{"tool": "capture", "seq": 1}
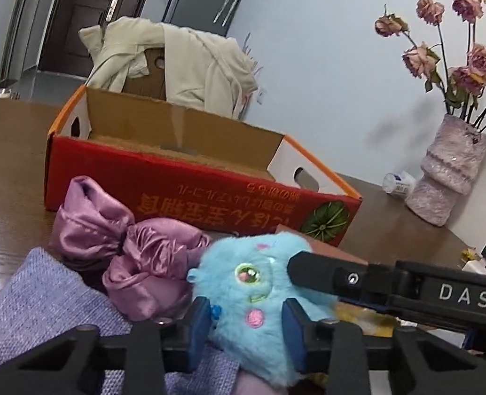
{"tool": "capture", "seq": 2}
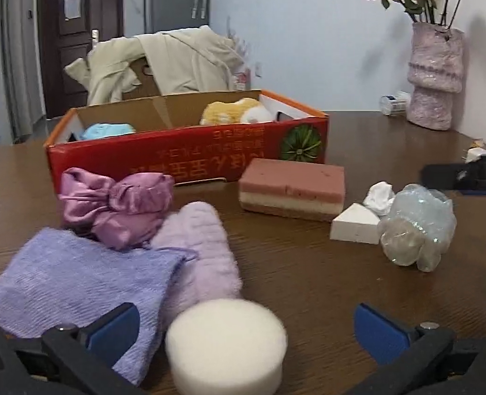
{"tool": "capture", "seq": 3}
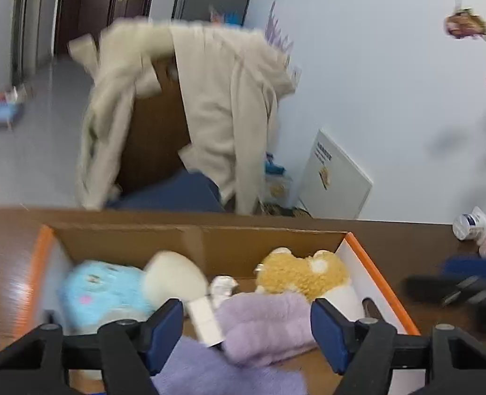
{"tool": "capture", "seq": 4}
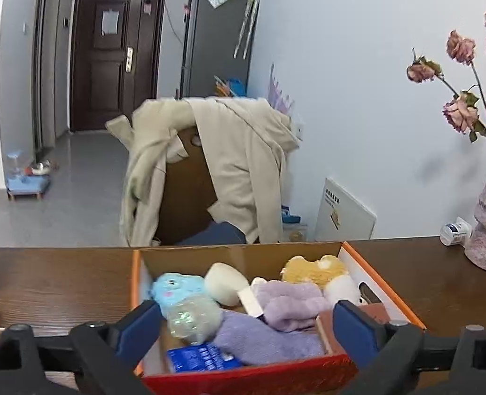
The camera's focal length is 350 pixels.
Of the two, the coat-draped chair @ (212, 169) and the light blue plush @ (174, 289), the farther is the coat-draped chair.
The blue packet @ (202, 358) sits 34.6 centimetres from the camera.
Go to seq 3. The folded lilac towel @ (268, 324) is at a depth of 28.6 centimetres.
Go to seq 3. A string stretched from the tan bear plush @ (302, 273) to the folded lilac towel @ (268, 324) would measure 7.7 centimetres.
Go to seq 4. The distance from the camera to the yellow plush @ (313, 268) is 49.6 centimetres.
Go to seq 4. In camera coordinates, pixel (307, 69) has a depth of 177.7 centimetres.
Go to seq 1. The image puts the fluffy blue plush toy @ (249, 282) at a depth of 16.1 centimetres.
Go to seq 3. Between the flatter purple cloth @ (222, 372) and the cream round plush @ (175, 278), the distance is 9.8 centimetres.
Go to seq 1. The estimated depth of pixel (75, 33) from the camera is 374.3 centimetres.
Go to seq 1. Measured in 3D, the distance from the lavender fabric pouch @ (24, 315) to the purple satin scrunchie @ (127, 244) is 7.4 centimetres.
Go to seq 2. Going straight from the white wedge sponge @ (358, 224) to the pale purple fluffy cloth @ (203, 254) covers 14.0 centimetres.
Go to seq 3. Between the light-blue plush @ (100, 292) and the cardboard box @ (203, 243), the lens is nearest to the light-blue plush.
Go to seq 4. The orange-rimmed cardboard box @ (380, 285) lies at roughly 44.5 centimetres from the camera.
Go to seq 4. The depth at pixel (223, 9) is 257.6 centimetres.
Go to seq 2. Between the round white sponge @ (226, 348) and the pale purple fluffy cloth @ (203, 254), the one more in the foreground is the round white sponge.
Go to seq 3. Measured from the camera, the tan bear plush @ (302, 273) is 34.5 centimetres away.
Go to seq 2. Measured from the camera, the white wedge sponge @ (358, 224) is 28.4 centimetres away.
